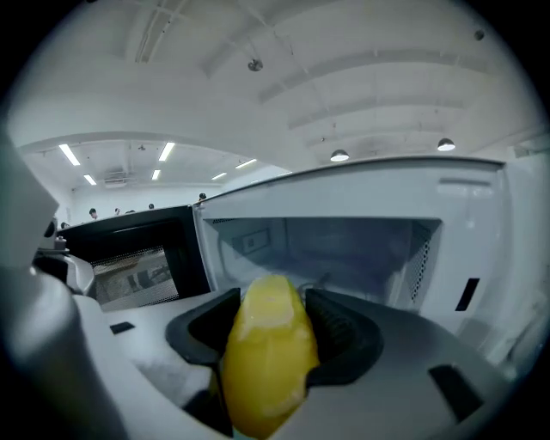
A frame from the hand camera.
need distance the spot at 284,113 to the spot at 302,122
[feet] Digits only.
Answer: 2.3
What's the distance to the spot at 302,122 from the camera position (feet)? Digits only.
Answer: 10.8
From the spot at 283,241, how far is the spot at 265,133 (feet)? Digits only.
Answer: 10.8
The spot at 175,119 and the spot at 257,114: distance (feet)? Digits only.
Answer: 6.3
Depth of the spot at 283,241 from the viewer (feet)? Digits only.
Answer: 1.4
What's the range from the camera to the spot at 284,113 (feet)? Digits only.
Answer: 9.5
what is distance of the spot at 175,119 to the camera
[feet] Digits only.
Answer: 4.3
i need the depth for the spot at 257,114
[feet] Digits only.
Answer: 8.4
